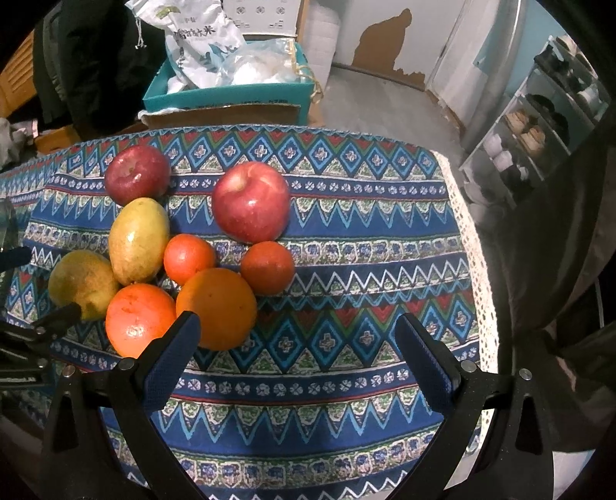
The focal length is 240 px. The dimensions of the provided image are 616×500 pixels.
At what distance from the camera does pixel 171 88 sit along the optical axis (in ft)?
1.311

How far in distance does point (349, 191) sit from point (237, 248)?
13.9 cm

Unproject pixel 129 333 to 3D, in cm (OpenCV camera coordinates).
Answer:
(-11.9, 5.9, 12.9)

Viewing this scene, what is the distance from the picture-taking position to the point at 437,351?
7.3 centimetres

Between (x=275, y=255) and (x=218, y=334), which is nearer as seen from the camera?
(x=218, y=334)

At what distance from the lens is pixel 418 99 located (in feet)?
3.895

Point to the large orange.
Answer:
[218,308]

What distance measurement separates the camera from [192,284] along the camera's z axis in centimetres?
15.5

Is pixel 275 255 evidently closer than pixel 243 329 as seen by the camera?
No

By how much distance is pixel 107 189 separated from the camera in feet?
0.575

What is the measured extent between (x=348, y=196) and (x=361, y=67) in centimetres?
151.6

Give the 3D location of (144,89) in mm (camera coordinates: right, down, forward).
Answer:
(-438, -455, 457)

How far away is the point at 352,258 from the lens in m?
0.234

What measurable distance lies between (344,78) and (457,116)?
779mm

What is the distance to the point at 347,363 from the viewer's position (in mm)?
189

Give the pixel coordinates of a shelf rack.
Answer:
(539, 130)

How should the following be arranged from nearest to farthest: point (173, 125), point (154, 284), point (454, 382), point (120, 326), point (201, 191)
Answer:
1. point (454, 382)
2. point (120, 326)
3. point (154, 284)
4. point (201, 191)
5. point (173, 125)

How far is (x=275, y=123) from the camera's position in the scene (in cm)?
46.2

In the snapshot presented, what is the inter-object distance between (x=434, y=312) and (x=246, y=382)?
0.191m
